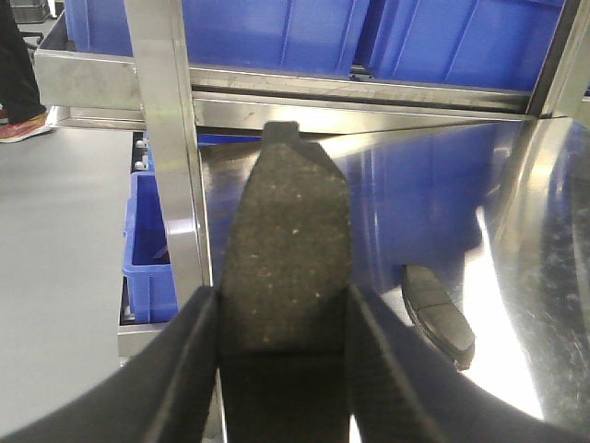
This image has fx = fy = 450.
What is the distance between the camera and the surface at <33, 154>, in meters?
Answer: 2.11m
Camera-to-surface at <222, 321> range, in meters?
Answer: 0.11m
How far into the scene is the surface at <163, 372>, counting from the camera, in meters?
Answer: 0.08m
